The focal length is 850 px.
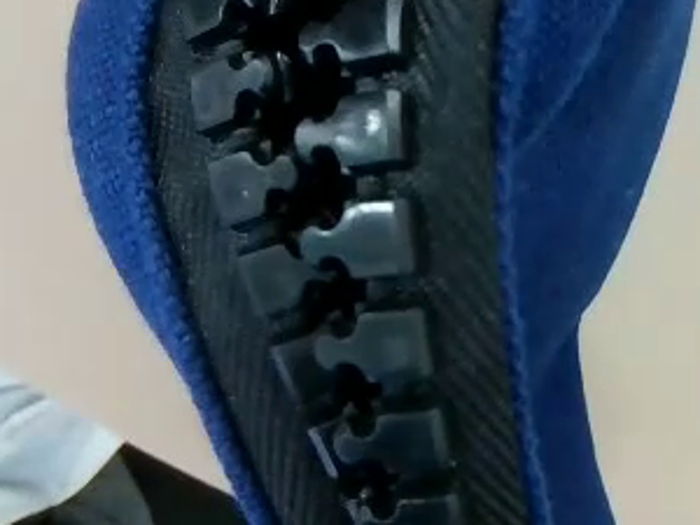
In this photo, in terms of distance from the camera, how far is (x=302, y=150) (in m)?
0.077

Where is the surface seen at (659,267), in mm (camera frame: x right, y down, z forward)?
(161, 2, 422)

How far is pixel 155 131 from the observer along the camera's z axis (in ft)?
0.263

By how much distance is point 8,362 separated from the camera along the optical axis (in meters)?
0.475

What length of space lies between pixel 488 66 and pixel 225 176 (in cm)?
2.6

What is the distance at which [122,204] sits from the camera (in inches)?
3.20

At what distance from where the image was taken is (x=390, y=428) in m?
0.077

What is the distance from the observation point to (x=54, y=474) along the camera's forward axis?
865 millimetres

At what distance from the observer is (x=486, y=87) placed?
0.250 feet

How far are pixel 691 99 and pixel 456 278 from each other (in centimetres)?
37.3

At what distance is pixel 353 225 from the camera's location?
7.6 cm

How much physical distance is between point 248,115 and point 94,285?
0.404 metres

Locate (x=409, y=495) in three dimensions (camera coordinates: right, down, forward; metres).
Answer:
(0.005, 0.022, 0.077)

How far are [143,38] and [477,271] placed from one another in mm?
40

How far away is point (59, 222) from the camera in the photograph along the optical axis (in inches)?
17.84

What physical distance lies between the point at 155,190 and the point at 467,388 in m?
0.035

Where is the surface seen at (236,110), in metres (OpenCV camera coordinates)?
(-0.011, -0.014, 0.077)

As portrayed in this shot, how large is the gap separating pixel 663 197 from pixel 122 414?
0.323 meters
